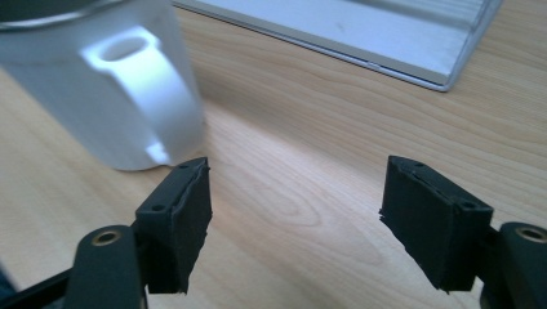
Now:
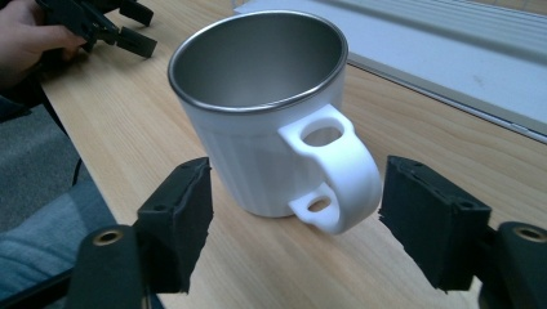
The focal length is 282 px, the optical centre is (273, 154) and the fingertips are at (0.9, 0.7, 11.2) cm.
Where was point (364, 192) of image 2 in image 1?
[176, 116]
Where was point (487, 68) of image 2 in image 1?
[347, 16]
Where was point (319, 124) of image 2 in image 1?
[127, 44]
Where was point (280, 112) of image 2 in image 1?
[80, 26]
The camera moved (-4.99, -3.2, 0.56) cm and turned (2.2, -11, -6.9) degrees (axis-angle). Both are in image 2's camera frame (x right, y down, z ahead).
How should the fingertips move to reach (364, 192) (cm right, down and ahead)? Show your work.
Match in image 1: (176, 116)
Lens distortion: small
Corrected for the turn = (176, 116) rotated by (-2.2, 11, 6.9) degrees = (238, 121)
Parallax in x = 238 − 364 = -126 px
Pixels from centre = 238 − 273 = -35 px
Depth = (focal length × move right − pixels from centre × move ahead) ÷ parallax = (282 × (-4.99) − (-35) × 0.56) ÷ (-126) = (-1407.18 − (-19.6)) ÷ (-126) = -1387.58 ÷ (-126) = 11.0 cm
Right of the camera = (x − centre x) × depth ÷ focal length = (364 − 273) × 11.0 ÷ 282 = 3.5 cm
Down from the camera = (y − centre y) × depth ÷ focal length = (192 − 154) × 11.0 ÷ 282 = 1.5 cm
From the fingertips = (right, down, depth) − fingertips = (3.5, 1.5, 11.0) − (0.9, 0.7, 11.2) = (2.6, 0.8, -0.2) cm
Would the fingertips close on that exact spot? maybe
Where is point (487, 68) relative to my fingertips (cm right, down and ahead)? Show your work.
Match in image 1: (347, 16)
Lens distortion: small
Corrected for the turn = (347, 16) rotated by (-2.2, 11, 6.9) degrees = (424, 33)
Parallax in x = 424 − 487 = -63 px
Pixels from centre = 424 − 273 = 151 px
Depth = (focal length × move right − pixels from centre × move ahead) ÷ parallax = (282 × (-4.99) − 151 × 0.56) ÷ (-63) = (-1407.18 − 84.56) ÷ (-63) = -1491.74 ÷ (-63) = 23.7 cm
Right of the camera ≈ 18.2 cm
Down from the camera ≈ -7.3 cm
From the fingertips = (right, down, depth) − fingertips = (18.2, -7.3, 23.7) − (0.9, 0.7, 11.2) = (17.3, -8.0, 12.5) cm
Would the fingertips close on that exact spot? no
